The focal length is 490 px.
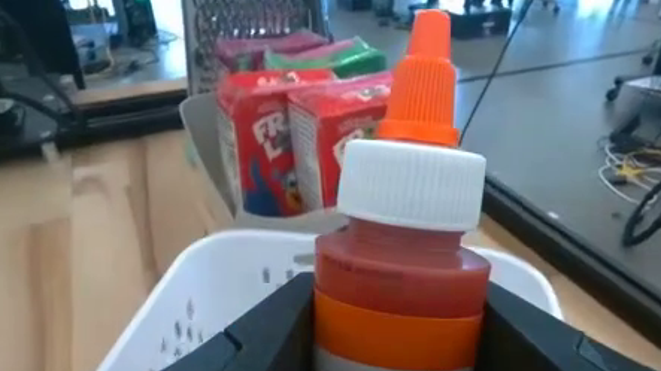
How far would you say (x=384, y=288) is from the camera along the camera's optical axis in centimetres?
8.1

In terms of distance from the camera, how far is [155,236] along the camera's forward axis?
1.178 ft

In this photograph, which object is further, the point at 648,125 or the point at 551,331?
the point at 648,125

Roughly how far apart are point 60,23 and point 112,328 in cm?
67.2

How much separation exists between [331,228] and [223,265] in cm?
5.8

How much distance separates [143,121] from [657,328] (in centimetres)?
47.7

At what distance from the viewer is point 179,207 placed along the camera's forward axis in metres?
0.393

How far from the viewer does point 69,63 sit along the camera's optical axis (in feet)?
2.675

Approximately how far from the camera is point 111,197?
409mm

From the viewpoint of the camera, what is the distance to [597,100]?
2.824 meters

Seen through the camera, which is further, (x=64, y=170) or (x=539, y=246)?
(x=64, y=170)

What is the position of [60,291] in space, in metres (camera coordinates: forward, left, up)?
(0.310, 0.171, -0.067)

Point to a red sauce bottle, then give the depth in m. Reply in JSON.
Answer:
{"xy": [400, 310], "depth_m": 0.080}

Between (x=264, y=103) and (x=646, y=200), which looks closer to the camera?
(x=264, y=103)

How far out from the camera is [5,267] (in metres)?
0.332

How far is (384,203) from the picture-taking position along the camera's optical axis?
83 millimetres

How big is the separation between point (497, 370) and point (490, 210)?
1.002 feet

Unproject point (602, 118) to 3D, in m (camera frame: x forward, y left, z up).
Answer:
(2.590, -1.486, 0.367)
